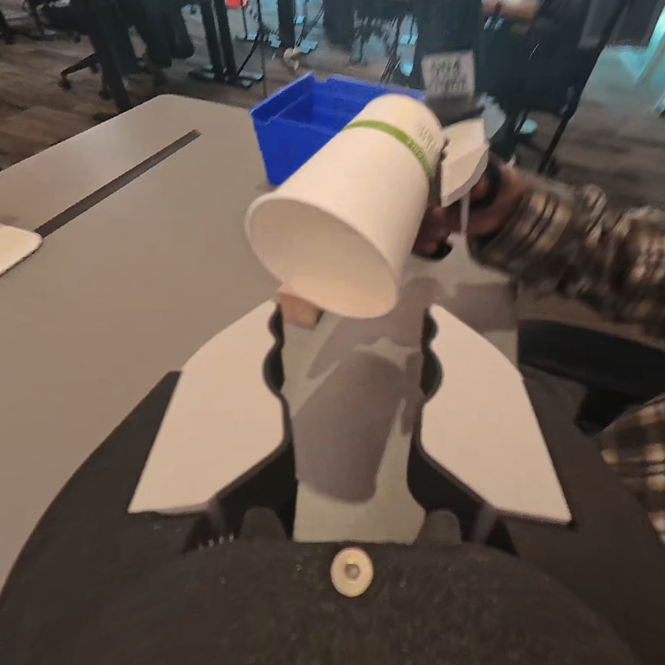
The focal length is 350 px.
What is the depth value of the spot at pixel (496, 276) in metres? 0.436 m
Find which of the spot at pixel (158, 416) and the spot at pixel (301, 394) lies farther from the camera. The spot at pixel (301, 394)
How far from the camera would you say the spot at pixel (632, 153) is in metres? 2.419 m
How far does the camera sit from the spot at pixel (555, 391) in metres? 0.481 m
how far away is the spot at pixel (606, 660) from the camera in this shot
[metres] 0.039 m
Checking: how far is the spot at pixel (27, 81) from my camera right now in metres? 2.761 m
how far between the spot at pixel (27, 81) and the spot at pixel (555, 391)
[metres] 3.959 m
